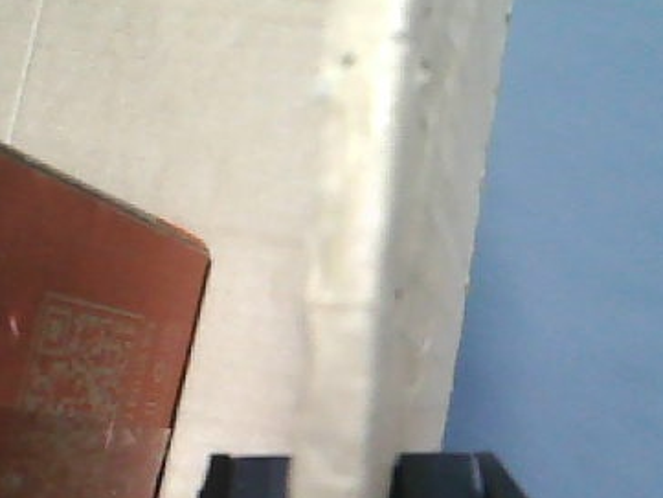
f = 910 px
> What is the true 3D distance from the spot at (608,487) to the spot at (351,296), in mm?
Approx. 497 millimetres.
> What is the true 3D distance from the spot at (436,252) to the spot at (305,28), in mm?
Approx. 179 millimetres.
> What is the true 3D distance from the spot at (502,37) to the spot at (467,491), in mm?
Approx. 95 millimetres.
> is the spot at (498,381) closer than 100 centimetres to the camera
Yes.
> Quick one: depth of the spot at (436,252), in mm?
Approx. 121 millimetres.
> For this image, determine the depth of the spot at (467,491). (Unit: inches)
Approx. 4.0 inches.
